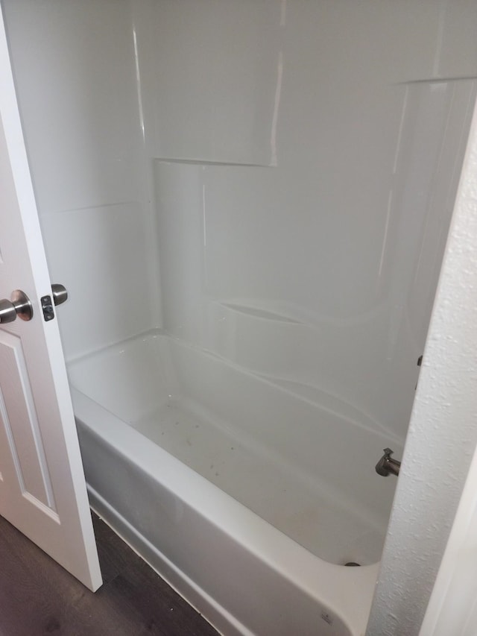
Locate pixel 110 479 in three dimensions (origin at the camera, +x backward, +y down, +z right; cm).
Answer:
(-134, 53, -42)

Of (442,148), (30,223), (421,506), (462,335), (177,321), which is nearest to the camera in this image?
(462,335)

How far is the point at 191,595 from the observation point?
4.06ft

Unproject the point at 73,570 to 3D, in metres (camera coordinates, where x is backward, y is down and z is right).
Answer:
(-1.30, 0.80, -0.52)

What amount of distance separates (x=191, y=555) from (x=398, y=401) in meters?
0.81

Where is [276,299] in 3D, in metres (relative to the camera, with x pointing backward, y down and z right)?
(-1.63, -0.07, 0.15)

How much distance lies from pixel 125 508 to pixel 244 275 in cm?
96

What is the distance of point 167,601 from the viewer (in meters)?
1.26

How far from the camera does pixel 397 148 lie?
1210 millimetres

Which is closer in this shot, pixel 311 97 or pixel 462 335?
pixel 462 335

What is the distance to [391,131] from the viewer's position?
3.96 ft

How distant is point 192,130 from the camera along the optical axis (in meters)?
1.64

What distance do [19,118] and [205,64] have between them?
0.98 metres

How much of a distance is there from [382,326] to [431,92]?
693 millimetres

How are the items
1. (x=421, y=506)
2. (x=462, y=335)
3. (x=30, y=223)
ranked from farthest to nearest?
(x=30, y=223) > (x=421, y=506) > (x=462, y=335)

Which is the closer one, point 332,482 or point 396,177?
point 396,177

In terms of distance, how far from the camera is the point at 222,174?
1.62 m

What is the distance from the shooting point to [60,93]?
146 centimetres

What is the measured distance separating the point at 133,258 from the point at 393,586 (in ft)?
5.35

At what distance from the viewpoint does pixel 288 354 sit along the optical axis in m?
1.66

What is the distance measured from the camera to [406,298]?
1.30 meters

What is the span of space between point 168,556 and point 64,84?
1.64 meters

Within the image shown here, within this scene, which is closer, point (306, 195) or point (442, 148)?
point (442, 148)
